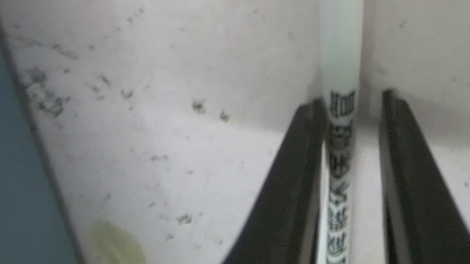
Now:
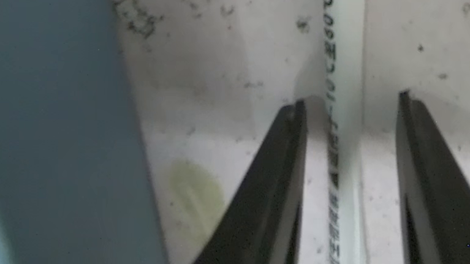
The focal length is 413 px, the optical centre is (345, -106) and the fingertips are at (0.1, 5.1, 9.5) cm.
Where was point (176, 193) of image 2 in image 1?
[100, 250]
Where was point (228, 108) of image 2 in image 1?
[139, 177]
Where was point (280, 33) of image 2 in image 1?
[178, 113]
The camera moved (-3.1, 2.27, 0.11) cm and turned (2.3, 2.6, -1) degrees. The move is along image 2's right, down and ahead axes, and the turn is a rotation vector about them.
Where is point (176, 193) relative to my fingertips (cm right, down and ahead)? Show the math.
Same point in image 1: (100, 250)
Lens distortion: small
Corrected for the turn = (100, 250) rotated by (-2.3, -2.6, 1) degrees = (57, 286)
Disparity in x = 57 - 176 = -119 px
Pixels from centre = 57 - 345 = -288 px
Depth = (focal length × move right - pixels from centre × move ahead) / disparity = (413 × (-3.1) - (-288) × 0.11) / (-119) = (-1280.3 - (-31.68)) / (-119) = -1248.62 / (-119) = 10.5 cm
Right of the camera ≈ -4.3 cm
Down from the camera ≈ 7.1 cm
From the fingertips = (right, down, depth) - fingertips = (-4.3, 7.1, 10.5) - (0.1, 5.1, 9.5) = (-4.4, 2.0, 1.0) cm
If I closed now, would that point be between the fingertips? no
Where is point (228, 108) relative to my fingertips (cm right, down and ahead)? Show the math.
Same point in image 1: (139, 177)
Lens distortion: small
Corrected for the turn = (139, 177) rotated by (-2.3, -2.6, 1) degrees = (103, 206)
Disparity in x = 103 - 228 = -125 px
Pixels from centre = 103 - 345 = -242 px
Depth = (focal length × move right - pixels from centre × move ahead) / disparity = (413 × (-3.1) - (-242) × 0.11) / (-125) = (-1280.3 - (-26.62)) / (-125) = -1253.68 / (-125) = 10.0 cm
Right of the camera ≈ -2.8 cm
Down from the camera ≈ 4.8 cm
From the fingertips = (right, down, depth) - fingertips = (-2.8, 4.8, 10.0) - (0.1, 5.1, 9.5) = (-2.9, -0.3, 0.5) cm
If I closed now, would that point be between the fingertips? maybe
